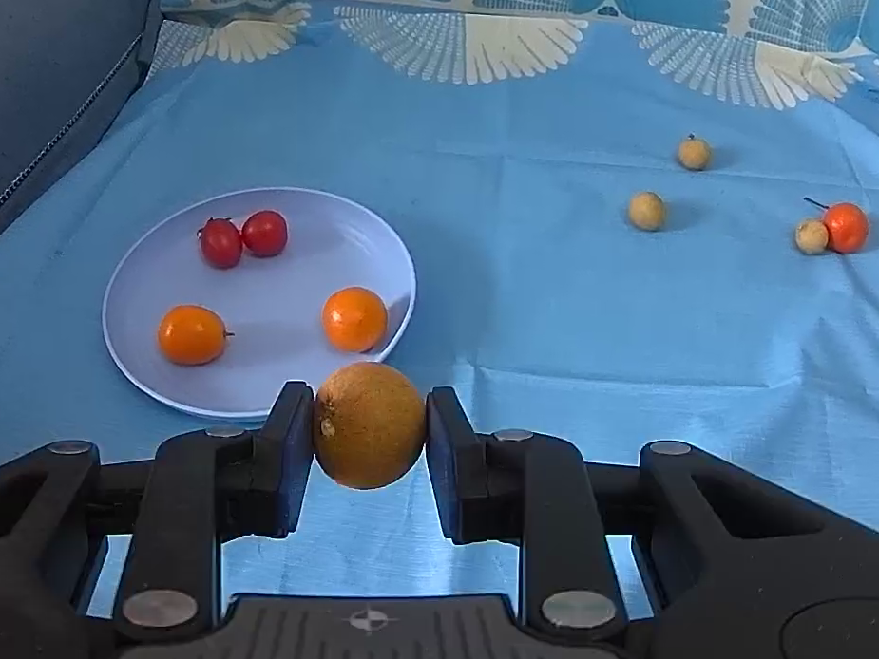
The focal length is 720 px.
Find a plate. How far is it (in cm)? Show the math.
Position in the image: (271, 304)
Endpoints: (117, 365), (393, 231)
Size in the image = √((393 − 117)² + (365 − 231)²) = 307 px
Physical size ≈ 19.6 cm
Distance from the camera = focal length × physical size ÷ size in the image = 720 × 19.6 ÷ 307 = 46.0 cm
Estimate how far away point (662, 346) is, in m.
0.408
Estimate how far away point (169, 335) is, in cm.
40.3
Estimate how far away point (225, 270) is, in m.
0.477
